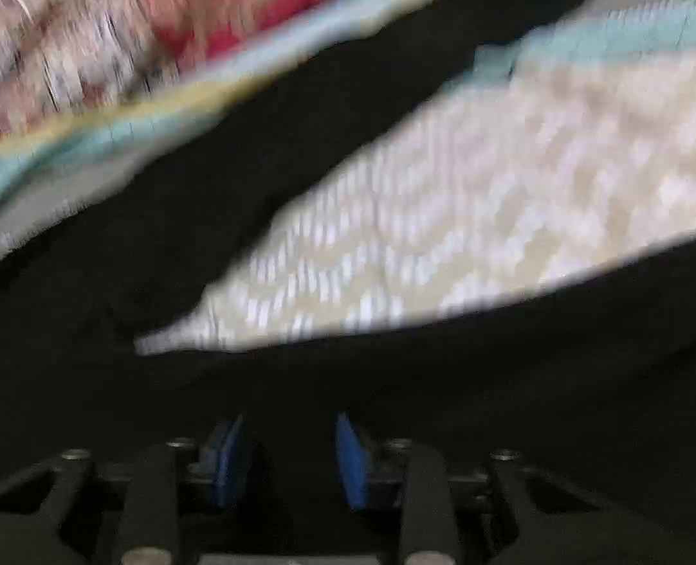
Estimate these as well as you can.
<question>What's the spatial distance between pixel [654, 207] and the pants at [363, 379]?
a: 57.3 centimetres
b: 30.1 centimetres
c: 15.8 centimetres
d: 8.3 centimetres</question>
<answer>c</answer>
<question>Guess how far the pants at [363, 379] is from the lens.
a: 7.4 centimetres
b: 15.9 centimetres</question>
<answer>b</answer>
<question>Figure out whether pixel [225, 277] or pixel [345, 126] is nearer the camera.
a: pixel [345, 126]
b: pixel [225, 277]</question>
<answer>b</answer>
